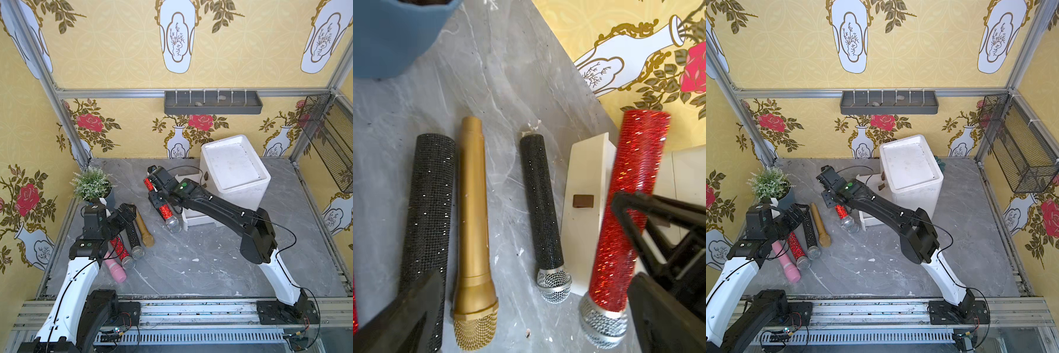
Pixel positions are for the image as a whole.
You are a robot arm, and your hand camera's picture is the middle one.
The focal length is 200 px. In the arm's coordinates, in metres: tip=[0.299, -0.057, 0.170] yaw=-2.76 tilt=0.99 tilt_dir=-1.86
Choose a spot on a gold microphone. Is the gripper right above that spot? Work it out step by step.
Gold microphone: at (474, 214)
Going straight down, the gripper lands at: (436, 254)
Offset right in the picture ≈ 0.037 m
Offset up in the picture ≈ 0.037 m
Picture right, in the arm's axes = (cos(yaw), sin(yaw)) = (cos(-2.76), sin(-2.76)) = (-0.928, -0.372)
Picture up, in the arm's axes = (-sin(yaw), cos(yaw)) = (0.372, -0.928)
Move = offset right · picture right + offset up · picture up = 0.037 · (-0.928, -0.372) + 0.037 · (0.372, -0.928) = (-0.021, -0.048) m
Goal = tip + move = (0.299, -0.057) + (-0.021, -0.048) = (0.278, -0.105) m
Distance to move = √((-0.021)² + (-0.048)²) = 0.052 m
Lined up (within 0.02 m)? 0.052 ≥ 0.02, so no
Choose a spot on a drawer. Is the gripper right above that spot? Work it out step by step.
Drawer: at (587, 165)
Going straight down, the gripper lands at: (436, 254)
Offset right in the picture ≈ 0.251 m
Offset up in the picture ≈ 0.128 m
Picture right, in the arm's axes = (cos(yaw), sin(yaw)) = (cos(-2.76), sin(-2.76)) = (-0.928, -0.372)
Picture up, in the arm's axes = (-sin(yaw), cos(yaw)) = (0.372, -0.928)
Move = offset right · picture right + offset up · picture up = 0.251 · (-0.928, -0.372) + 0.128 · (0.372, -0.928) = (-0.185, -0.212) m
Goal = tip + move = (0.299, -0.057) + (-0.185, -0.212) = (0.114, -0.269) m
Distance to move = √((-0.185)² + (-0.212)²) = 0.281 m
Lined up (within 0.02 m)? 0.281 ≥ 0.02, so no
